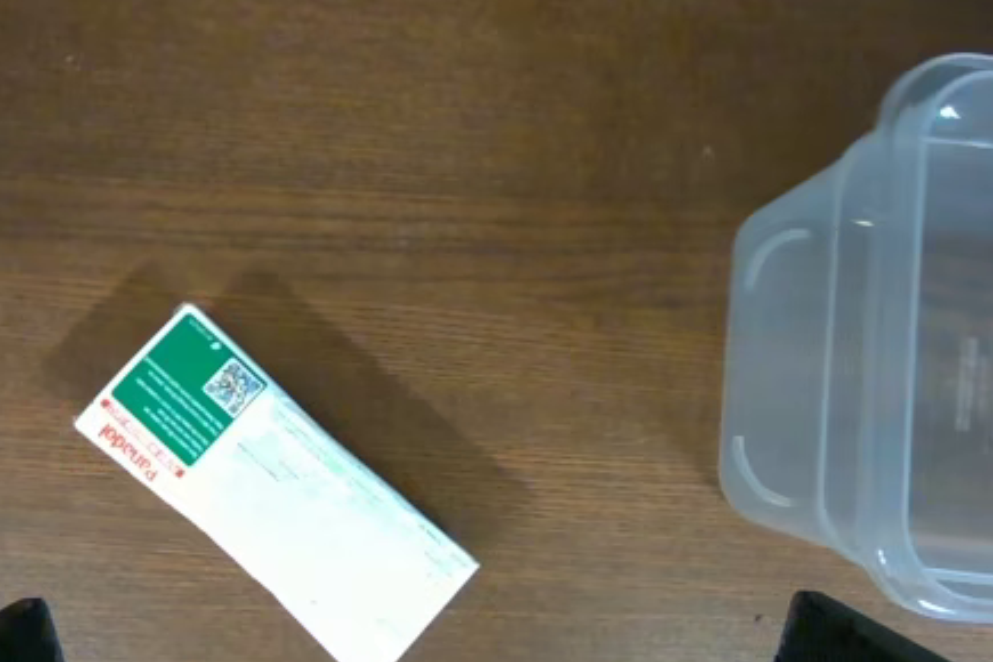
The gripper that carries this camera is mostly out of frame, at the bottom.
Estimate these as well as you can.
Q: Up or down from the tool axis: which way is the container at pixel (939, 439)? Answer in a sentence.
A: In the end effector's frame, the vertical direction toward the container at pixel (939, 439) is down.
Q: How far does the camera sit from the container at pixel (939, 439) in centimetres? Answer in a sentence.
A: Measured from the camera, the container at pixel (939, 439) is 27.1 cm away.
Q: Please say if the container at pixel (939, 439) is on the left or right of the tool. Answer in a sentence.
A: Aligning the TCP with the container at pixel (939, 439) requires a shift to the right.
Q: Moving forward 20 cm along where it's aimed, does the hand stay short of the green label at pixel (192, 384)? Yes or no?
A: no
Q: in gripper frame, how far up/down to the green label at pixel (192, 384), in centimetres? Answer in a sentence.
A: The gripper's vertical error to the green label at pixel (192, 384), expressed in its own frame, is 2.9 cm down.
